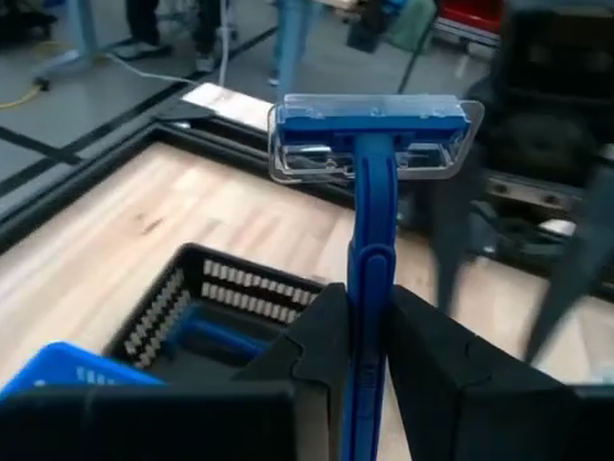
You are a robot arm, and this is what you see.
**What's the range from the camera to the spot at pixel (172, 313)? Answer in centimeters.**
Estimated at 32.1 cm.

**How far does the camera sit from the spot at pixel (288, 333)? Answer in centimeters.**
The camera is 7.7 cm from the spot at pixel (288, 333).

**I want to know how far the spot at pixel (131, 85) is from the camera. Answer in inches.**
That's 90.9 in.

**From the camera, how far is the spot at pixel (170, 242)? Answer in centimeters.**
That's 40.1 cm.

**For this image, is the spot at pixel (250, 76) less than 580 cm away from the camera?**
Yes.

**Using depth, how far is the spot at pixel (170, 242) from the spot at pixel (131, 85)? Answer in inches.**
They're about 87.8 in apart.

